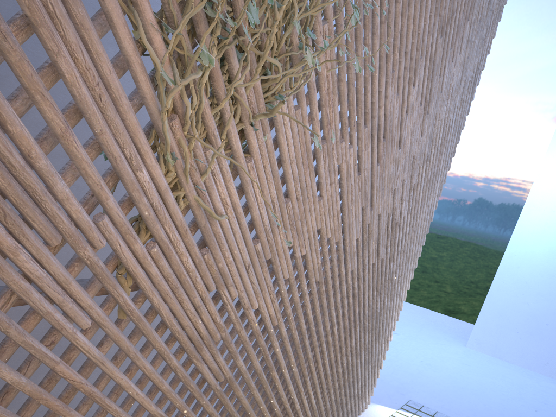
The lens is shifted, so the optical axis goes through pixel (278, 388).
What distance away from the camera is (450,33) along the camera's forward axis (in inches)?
106

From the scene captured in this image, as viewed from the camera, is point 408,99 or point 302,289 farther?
point 408,99

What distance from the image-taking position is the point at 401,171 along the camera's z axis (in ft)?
9.37

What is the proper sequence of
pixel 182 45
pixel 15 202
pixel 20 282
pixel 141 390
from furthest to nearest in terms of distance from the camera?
pixel 141 390 → pixel 182 45 → pixel 20 282 → pixel 15 202

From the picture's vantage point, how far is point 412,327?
360 inches

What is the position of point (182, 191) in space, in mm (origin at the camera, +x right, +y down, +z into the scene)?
(-263, -540, 1226)

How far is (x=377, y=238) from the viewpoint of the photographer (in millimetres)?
2919

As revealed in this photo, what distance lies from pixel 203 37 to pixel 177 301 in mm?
651

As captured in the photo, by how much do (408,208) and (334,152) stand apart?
1684mm

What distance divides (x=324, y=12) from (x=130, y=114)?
38.2 inches

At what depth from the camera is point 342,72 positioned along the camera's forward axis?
172 cm

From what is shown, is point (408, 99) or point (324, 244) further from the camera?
point (408, 99)

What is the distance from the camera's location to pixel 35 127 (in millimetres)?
2133

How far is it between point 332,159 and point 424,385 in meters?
4.71

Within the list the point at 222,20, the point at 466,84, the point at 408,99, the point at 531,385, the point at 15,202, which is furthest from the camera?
the point at 531,385

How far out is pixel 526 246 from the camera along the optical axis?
7.68 meters

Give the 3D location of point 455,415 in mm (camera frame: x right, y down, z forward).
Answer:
(2159, 334, 5425)

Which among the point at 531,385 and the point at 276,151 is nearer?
the point at 276,151

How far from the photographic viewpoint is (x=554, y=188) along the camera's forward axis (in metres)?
7.27

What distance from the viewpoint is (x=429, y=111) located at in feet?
9.49

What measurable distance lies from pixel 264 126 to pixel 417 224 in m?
2.73

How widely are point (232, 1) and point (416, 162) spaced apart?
229 cm

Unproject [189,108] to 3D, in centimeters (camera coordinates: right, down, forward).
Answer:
(-22, -68, 109)
